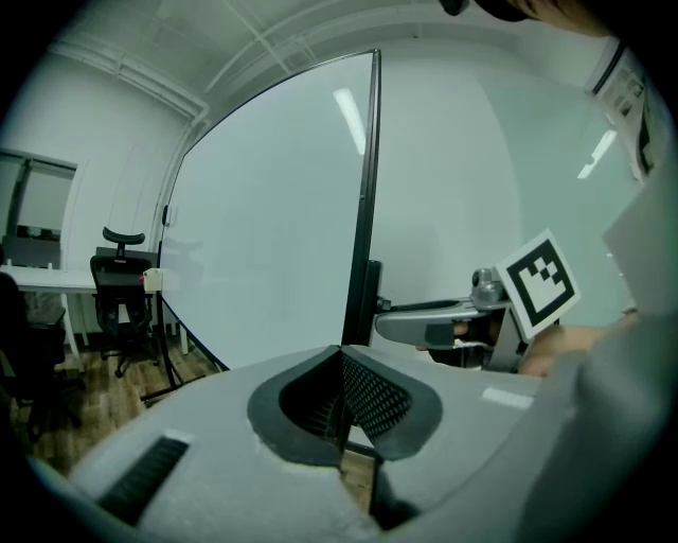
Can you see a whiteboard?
yes
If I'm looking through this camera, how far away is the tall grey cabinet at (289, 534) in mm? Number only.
tall grey cabinet not visible
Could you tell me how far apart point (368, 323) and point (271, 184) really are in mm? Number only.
320
